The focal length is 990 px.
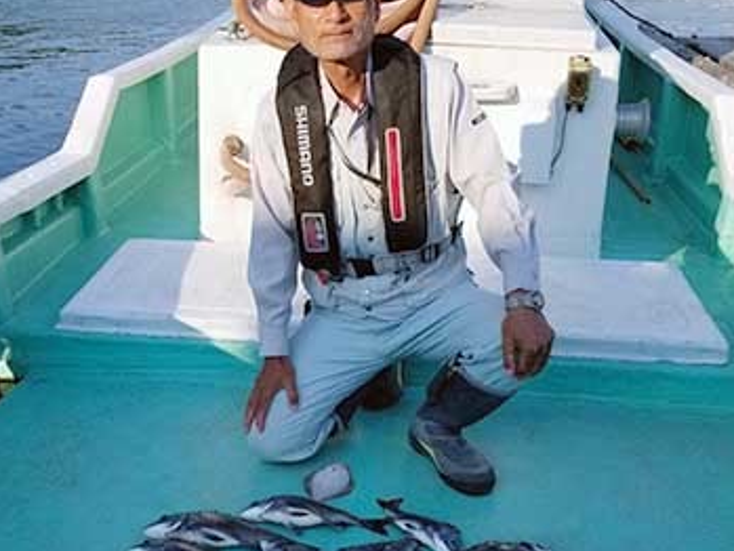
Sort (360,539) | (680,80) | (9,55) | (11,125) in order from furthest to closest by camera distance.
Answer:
(9,55) → (11,125) → (680,80) → (360,539)

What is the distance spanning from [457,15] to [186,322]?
217 centimetres

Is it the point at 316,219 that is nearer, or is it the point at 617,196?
the point at 316,219

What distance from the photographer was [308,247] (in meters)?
3.07

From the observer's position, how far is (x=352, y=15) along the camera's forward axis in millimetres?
2799

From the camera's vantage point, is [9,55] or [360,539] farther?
[9,55]

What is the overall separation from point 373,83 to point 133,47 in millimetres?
19104

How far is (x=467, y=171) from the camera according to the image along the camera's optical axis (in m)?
3.06

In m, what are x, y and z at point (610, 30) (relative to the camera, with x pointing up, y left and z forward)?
(1.93, -1.92, 8.05)

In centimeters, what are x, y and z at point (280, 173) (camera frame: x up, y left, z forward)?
(31, 26, 306)

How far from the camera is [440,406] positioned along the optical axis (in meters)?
3.17

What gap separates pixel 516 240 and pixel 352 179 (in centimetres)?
52

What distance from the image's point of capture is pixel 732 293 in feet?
14.3

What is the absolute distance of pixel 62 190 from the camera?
441 cm

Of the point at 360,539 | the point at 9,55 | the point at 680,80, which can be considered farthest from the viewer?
the point at 9,55

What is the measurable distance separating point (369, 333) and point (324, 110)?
710mm

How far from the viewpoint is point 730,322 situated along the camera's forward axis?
158 inches

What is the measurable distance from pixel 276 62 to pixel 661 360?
2.22 metres

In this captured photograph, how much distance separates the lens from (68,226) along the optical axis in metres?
4.56

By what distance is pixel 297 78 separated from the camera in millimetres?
2999

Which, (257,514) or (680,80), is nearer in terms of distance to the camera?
(257,514)

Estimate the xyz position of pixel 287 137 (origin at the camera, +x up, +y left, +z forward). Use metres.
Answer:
(0.41, 0.24, 2.98)

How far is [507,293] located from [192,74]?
4592 millimetres
